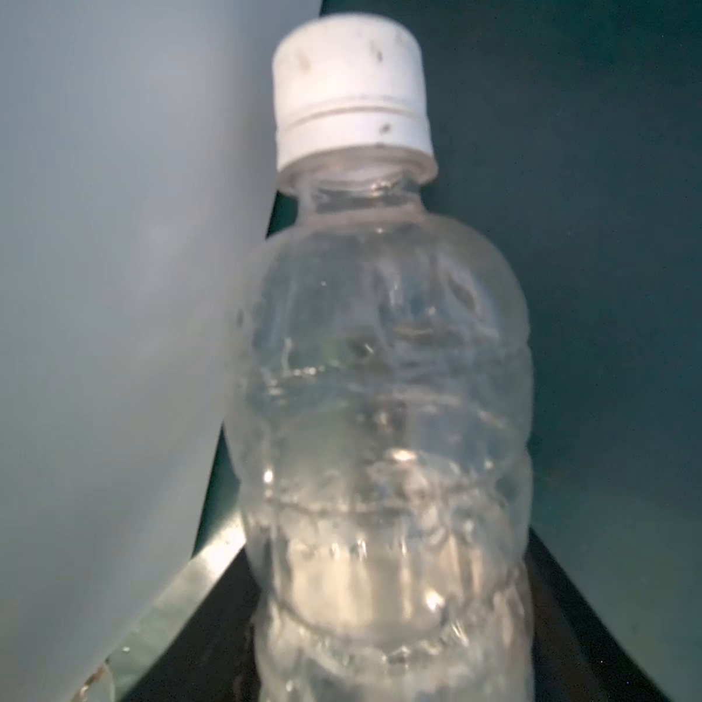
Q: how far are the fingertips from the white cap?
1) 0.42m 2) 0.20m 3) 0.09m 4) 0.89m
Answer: 3
